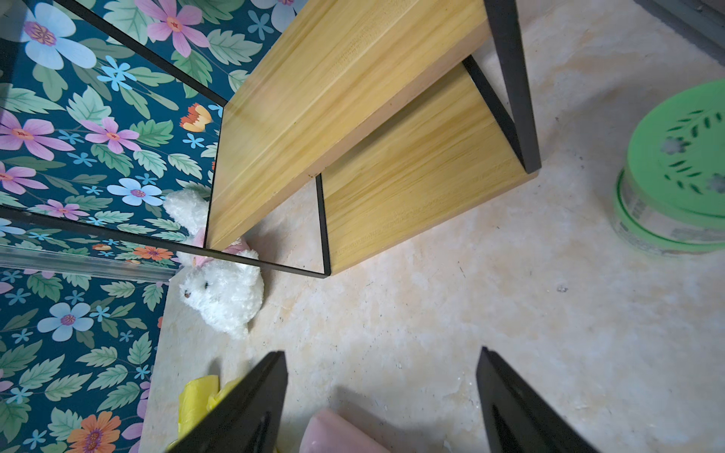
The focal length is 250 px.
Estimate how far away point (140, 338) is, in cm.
72.5
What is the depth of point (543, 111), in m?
0.265
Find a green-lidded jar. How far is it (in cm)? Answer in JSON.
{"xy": [673, 191], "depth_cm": 12.4}
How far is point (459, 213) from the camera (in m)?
0.287
